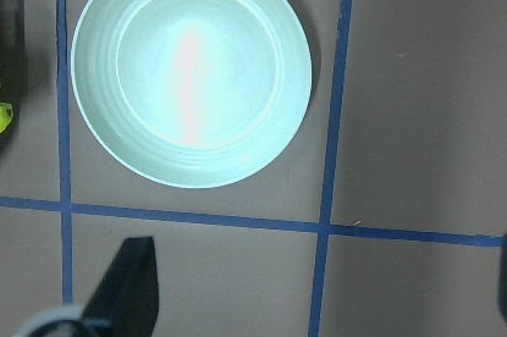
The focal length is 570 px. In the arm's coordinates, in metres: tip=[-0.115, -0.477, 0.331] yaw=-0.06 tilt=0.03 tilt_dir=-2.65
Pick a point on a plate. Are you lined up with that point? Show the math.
Plate: pixel (191, 60)
Spot straight below the gripper: (317, 66)
Offset right in the image ≈ -0.107 m
Offset up in the image ≈ 0.008 m
Image right, in the arm's axes = (cos(yaw), sin(yaw)) = (cos(-0.06), sin(-0.06)) = (0.998, -0.060)
Image up, in the arm's axes = (-sin(yaw), cos(yaw)) = (0.060, 0.998)
Move = offset right * image right + offset up * image up = -0.107 * (0.998, -0.060) + 0.008 * (0.060, 0.998) = (-0.106, 0.014) m
Target = tip + move = (-0.115, -0.477) + (-0.106, 0.014) = (-0.221, -0.463) m
Length of the move = sqrt((-0.106)^2 + 0.014^2) = 0.107 m
Lined up (within 0.02 m)? 0.107 >= 0.02, so no
